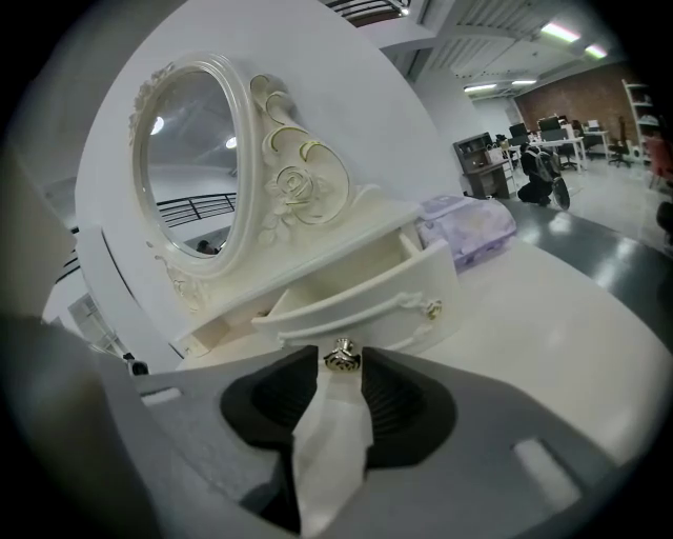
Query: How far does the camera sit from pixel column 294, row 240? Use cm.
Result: 29.6 centimetres
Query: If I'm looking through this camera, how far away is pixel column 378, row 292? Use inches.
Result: 3.8 inches
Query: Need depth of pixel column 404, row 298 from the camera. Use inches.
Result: 3.8 inches
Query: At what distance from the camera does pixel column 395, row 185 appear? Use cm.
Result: 25.0 centimetres
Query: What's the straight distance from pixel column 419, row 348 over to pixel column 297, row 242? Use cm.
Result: 26.2 centimetres
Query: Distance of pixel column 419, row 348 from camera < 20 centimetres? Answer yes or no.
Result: Yes
